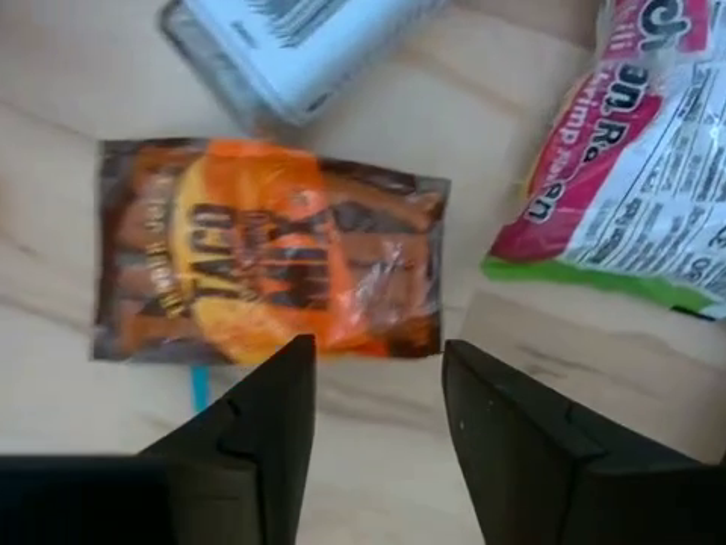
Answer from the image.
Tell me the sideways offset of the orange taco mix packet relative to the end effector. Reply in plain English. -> The lateral offset of the orange taco mix packet from the gripper fingertips is 0.033 metres to the left.
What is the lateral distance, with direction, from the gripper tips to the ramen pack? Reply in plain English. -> The lateral move that lines the hand up with the ramen pack is 0.086 metres to the right.
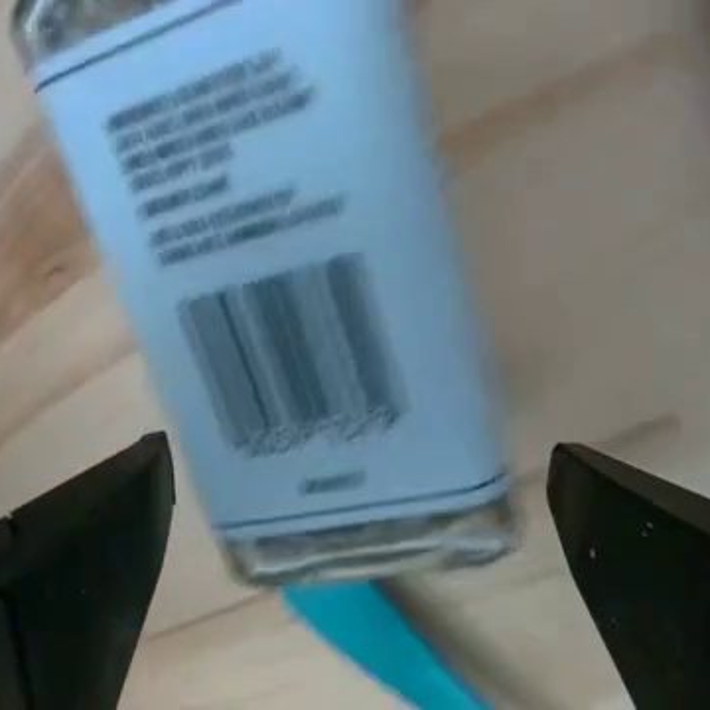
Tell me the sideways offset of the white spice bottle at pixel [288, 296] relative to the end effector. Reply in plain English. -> The lateral offset of the white spice bottle at pixel [288, 296] from the gripper fingertips is 0.013 metres to the left.
